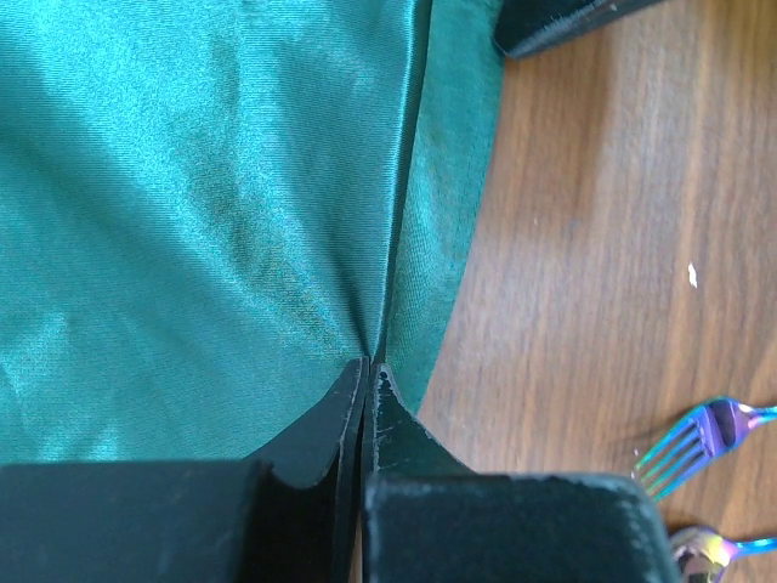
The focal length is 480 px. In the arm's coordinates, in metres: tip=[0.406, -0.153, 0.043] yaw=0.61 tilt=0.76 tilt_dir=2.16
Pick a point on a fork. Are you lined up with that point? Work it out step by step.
Fork: pixel (716, 425)
Spot straight below the gripper: (370, 361)
Gap right in the picture ≈ 0.139 m
Gap up in the picture ≈ -0.030 m
Picture right, in the arm's axes = (cos(yaw), sin(yaw)) = (cos(0.61), sin(0.61)) = (0.820, 0.573)
Picture up, in the arm's axes = (-sin(yaw), cos(yaw)) = (-0.573, 0.820)
Move = gap right * picture right + gap up * picture up = 0.139 * (0.820, 0.573) + (-0.030) * (-0.573, 0.820) = (0.131, 0.055) m
New position = tip + move = (0.406, -0.153) + (0.131, 0.055) = (0.537, -0.098) m
Distance to move = sqrt(0.131^2 + 0.055^2) = 0.142 m
Lined up (within 0.02 m)? 0.142 >= 0.02, so no
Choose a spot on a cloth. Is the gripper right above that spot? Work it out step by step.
Cloth: pixel (240, 181)
Spot straight below the gripper: (370, 361)
Gap right in the picture ≈ -0.044 m
Gap up in the picture ≈ 0.061 m
Picture right, in the arm's axes = (cos(yaw), sin(yaw)) = (cos(0.61), sin(0.61)) = (0.820, 0.573)
Picture up, in the arm's axes = (-sin(yaw), cos(yaw)) = (-0.573, 0.820)
Move = gap right * picture right + gap up * picture up = -0.044 * (0.820, 0.573) + 0.061 * (-0.573, 0.820) = (-0.071, 0.025) m
New position = tip + move = (0.406, -0.153) + (-0.071, 0.025) = (0.335, -0.128) m
Distance to move = sqrt((-0.071)^2 + 0.025^2) = 0.075 m
Lined up (within 0.02 m)? 0.075 >= 0.02, so no
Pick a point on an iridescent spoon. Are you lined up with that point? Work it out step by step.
Iridescent spoon: pixel (702, 553)
Spot straight below the gripper: (370, 361)
Gap right in the picture ≈ 0.135 m
Gap up in the picture ≈ -0.084 m
Picture right, in the arm's axes = (cos(yaw), sin(yaw)) = (cos(0.61), sin(0.61)) = (0.820, 0.573)
Picture up, in the arm's axes = (-sin(yaw), cos(yaw)) = (-0.573, 0.820)
Move = gap right * picture right + gap up * picture up = 0.135 * (0.820, 0.573) + (-0.084) * (-0.573, 0.820) = (0.159, 0.008) m
New position = tip + move = (0.406, -0.153) + (0.159, 0.008) = (0.565, -0.145) m
Distance to move = sqrt(0.159^2 + 0.008^2) = 0.159 m
Lined up (within 0.02 m)? 0.159 >= 0.02, so no
